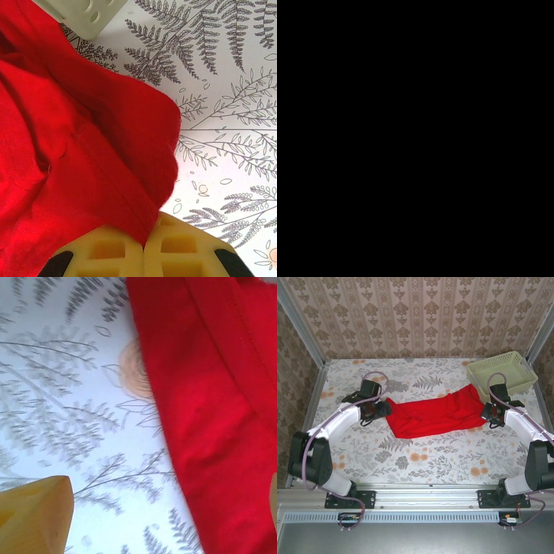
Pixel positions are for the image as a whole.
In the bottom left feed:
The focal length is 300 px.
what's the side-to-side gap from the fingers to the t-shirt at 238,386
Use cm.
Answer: right 4 cm
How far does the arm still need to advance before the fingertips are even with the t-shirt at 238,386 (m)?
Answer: 0.08 m
